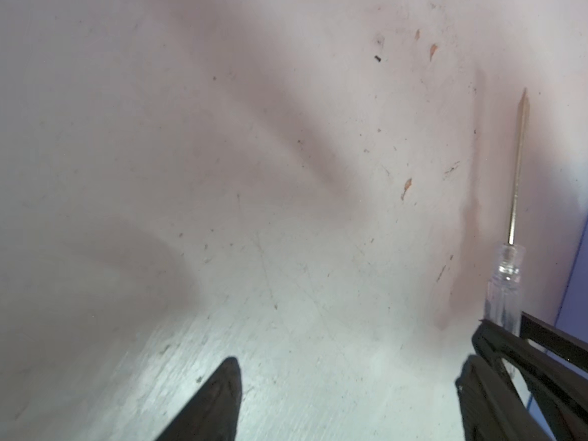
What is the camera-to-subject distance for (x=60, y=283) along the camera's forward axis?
0.102m

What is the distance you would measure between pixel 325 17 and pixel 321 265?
91mm

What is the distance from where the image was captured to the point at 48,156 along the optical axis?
9.5cm

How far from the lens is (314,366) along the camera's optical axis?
14.9 centimetres

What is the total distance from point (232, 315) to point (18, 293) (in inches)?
2.22

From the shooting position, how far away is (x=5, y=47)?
87 mm

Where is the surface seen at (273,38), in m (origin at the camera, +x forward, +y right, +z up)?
(0.114, -0.007, 0.059)

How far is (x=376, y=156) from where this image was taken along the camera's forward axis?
0.473 feet

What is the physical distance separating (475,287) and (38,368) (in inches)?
7.99

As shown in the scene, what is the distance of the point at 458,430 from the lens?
0.709 feet

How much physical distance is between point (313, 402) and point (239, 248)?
0.075m

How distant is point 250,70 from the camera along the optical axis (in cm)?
11.3

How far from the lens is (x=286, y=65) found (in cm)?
11.8

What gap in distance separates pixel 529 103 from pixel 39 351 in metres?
0.264

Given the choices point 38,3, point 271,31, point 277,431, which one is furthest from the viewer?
point 277,431

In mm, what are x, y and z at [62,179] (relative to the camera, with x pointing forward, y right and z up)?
(98, -58, 11)

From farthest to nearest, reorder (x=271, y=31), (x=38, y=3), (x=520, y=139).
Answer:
(x=520, y=139), (x=271, y=31), (x=38, y=3)

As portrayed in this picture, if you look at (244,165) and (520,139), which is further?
(520,139)

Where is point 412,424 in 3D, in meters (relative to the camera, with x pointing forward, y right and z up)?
(0.190, 0.067, -0.105)

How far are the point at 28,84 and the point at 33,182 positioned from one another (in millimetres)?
22

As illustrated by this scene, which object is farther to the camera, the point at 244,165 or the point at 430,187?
the point at 430,187

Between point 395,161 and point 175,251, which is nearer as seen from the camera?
point 175,251

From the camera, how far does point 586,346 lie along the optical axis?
0.459ft
